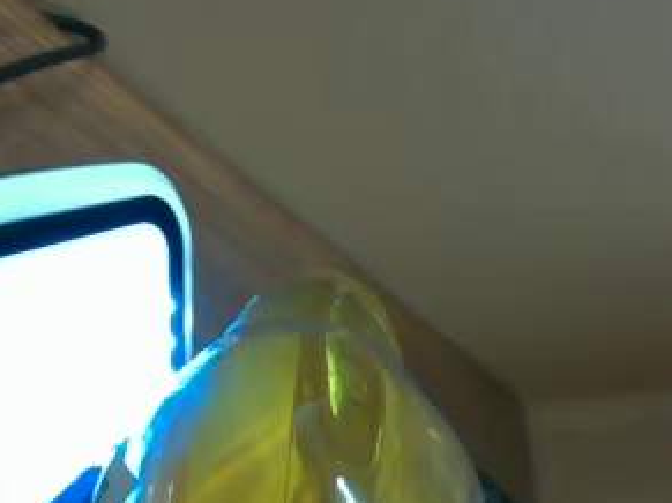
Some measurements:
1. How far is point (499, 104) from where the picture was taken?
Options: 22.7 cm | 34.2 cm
34.2 cm
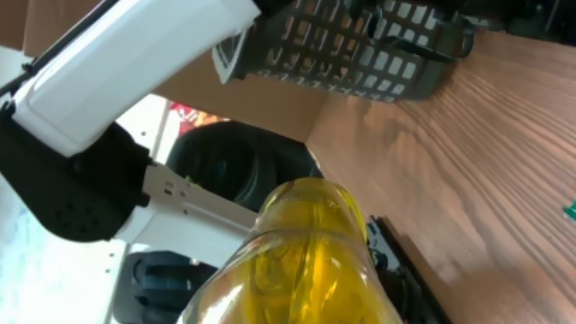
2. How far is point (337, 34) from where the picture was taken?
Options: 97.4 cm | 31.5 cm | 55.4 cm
55.4 cm
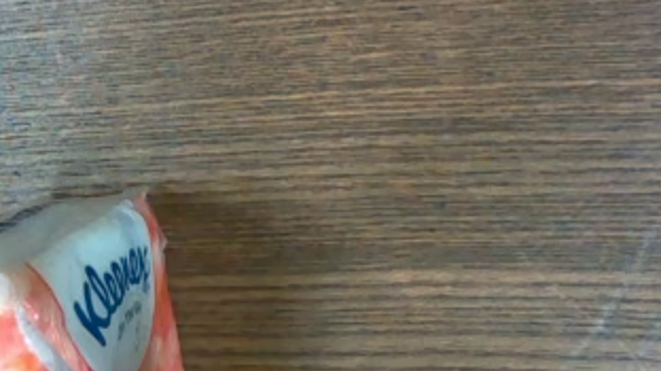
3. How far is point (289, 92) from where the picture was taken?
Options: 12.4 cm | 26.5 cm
12.4 cm
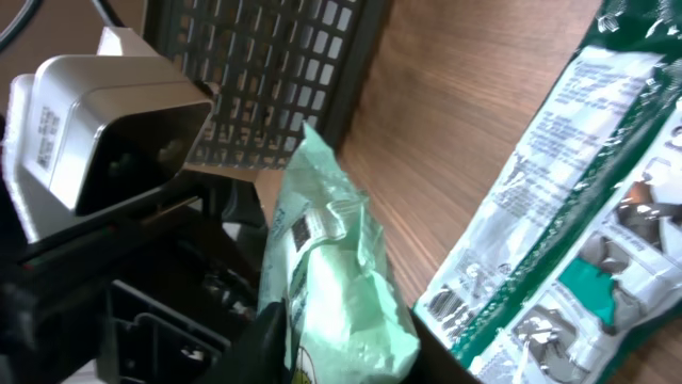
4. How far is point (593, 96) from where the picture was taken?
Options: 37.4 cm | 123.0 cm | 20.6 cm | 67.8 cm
20.6 cm
